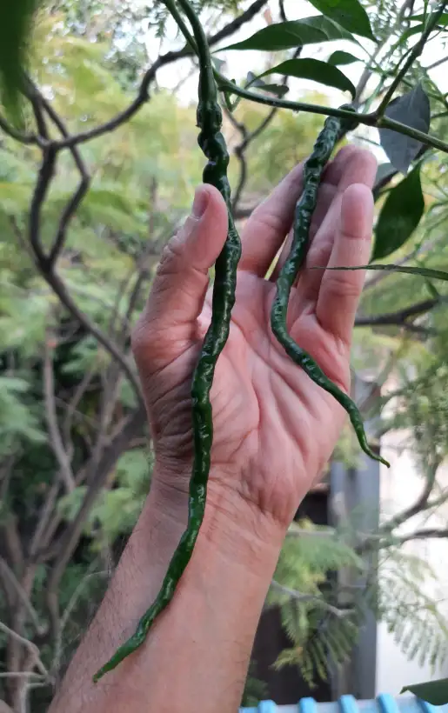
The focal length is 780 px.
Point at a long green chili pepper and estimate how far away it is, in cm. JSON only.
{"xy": [294, 269], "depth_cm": 38.2}
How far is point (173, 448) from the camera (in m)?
0.403
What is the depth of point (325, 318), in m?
0.422
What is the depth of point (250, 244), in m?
0.459
